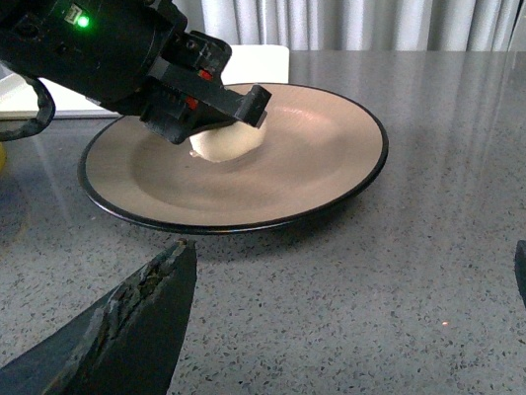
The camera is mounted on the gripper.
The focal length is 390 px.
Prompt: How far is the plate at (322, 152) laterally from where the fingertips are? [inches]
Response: 0.1 inches to the left

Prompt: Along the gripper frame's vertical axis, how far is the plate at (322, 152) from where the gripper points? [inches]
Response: 3.4 inches down

